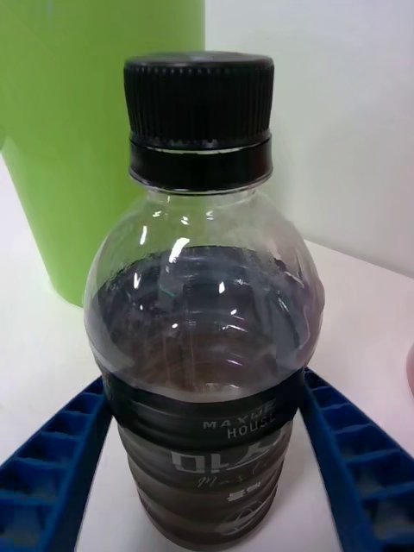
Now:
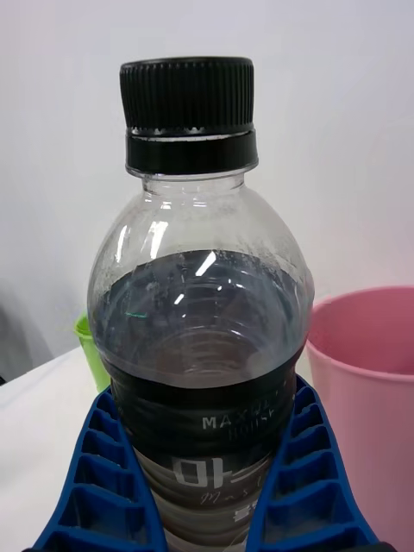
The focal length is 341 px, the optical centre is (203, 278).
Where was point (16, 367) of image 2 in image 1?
out of view
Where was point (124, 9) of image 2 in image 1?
out of view
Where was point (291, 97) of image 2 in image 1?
out of view
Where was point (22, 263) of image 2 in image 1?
out of view
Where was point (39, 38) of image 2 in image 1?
out of view
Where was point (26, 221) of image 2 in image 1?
out of view
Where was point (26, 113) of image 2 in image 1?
out of view
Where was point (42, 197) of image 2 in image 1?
out of view
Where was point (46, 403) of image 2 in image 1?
out of view
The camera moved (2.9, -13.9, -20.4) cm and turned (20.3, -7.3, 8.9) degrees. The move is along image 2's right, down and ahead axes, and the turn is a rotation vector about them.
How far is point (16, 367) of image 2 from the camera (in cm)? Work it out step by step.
In image 1: out of view, so can't triangulate
Depth ≈ 182.1 cm
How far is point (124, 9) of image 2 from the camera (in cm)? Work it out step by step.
In image 1: out of view, so can't triangulate
Depth ≈ 49.1 cm
